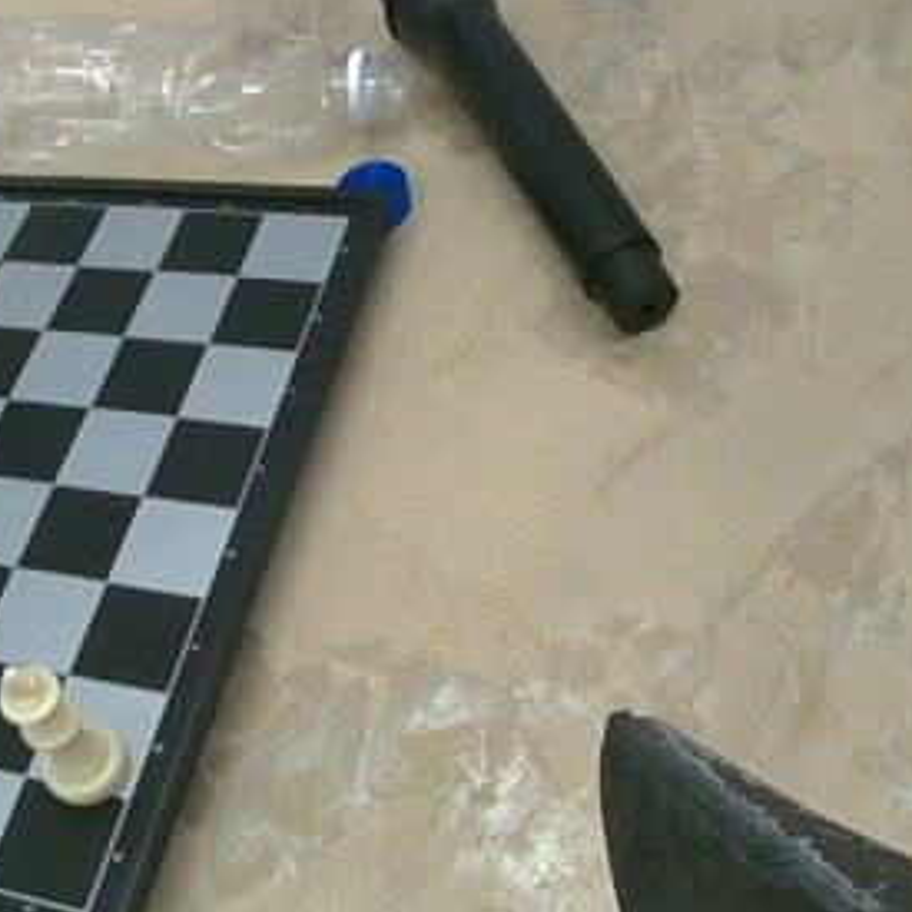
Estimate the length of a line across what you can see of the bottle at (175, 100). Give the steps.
Real span ≈ 5.2 cm
Edges: (175, 24), (175, 147)
Span in pixels = 147 - 24 = 123 px
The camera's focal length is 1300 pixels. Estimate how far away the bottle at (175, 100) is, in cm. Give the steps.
Depth = focal length * real span / span in pixels = 1300 * 5.2 / 123 = 55.0 cm
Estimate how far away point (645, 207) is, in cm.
50.6
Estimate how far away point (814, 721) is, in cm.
37.4
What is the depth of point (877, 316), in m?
0.45
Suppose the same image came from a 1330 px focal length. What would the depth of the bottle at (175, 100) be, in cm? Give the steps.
Depth = focal length * real span / span in pixels = 1330 * 5.2 / 123 = 56.2 cm
